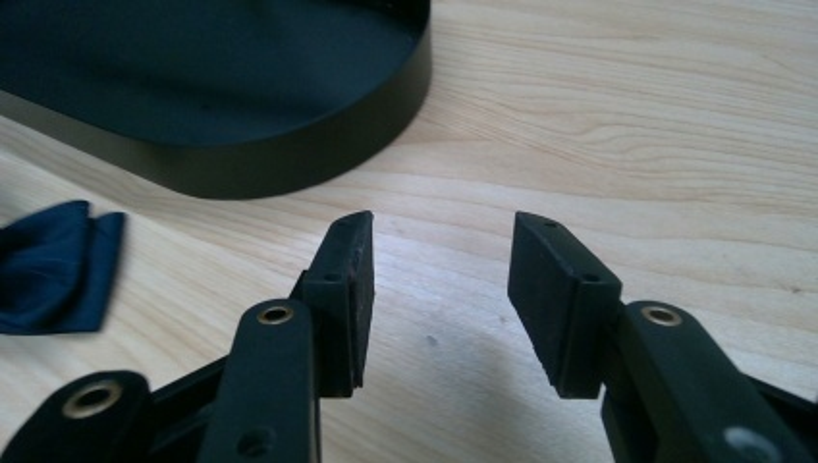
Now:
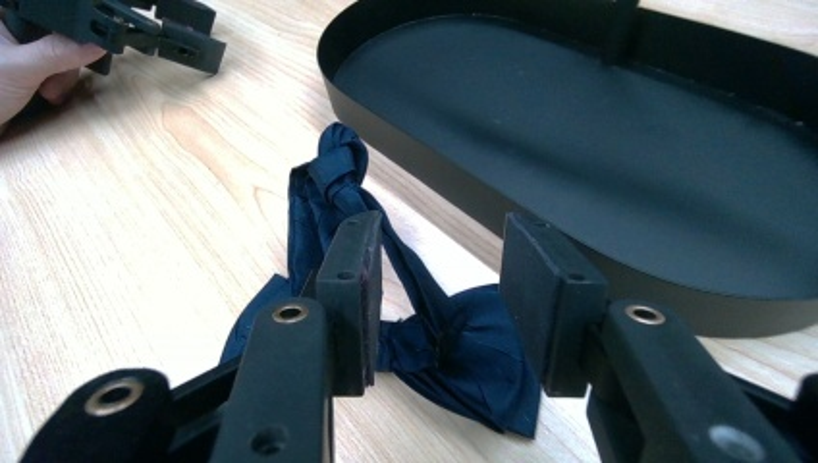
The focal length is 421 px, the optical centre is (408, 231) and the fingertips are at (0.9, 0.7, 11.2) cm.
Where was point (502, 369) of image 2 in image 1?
[56, 275]
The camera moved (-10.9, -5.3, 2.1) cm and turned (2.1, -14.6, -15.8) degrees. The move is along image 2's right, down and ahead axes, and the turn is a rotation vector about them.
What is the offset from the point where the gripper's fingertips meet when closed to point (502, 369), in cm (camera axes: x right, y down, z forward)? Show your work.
In image 1: (56, 275)
Lens distortion: small
Corrected for the turn = (56, 275) rotated by (-2.1, 14.6, 15.8) degrees = (207, 213)
Shift in x = 207 - 502 = -295 px
Pixels from centre = 207 - 408 = -201 px
Depth = (focal length * move right - pixels from centre * move ahead) / shift = (421 * (-10.9) - (-201) * 2.1) / (-295) = (-4588.9 - (-422.1)) / (-295) = -4166.8 / (-295) = 14.1 cm
Right of the camera = (x - centre x) * depth / focal length = (502 - 408) * 14.1 / 421 = 3.1 cm
Down from the camera = (y - centre y) * depth / focal length = (369 - 231) * 14.1 / 421 = 4.6 cm
Offset = (right, down, depth) - fingertips = (3.1, 4.6, 14.1) - (0.9, 0.7, 11.2) = (2.2, 3.9, 2.9) cm
Between the fingers? no
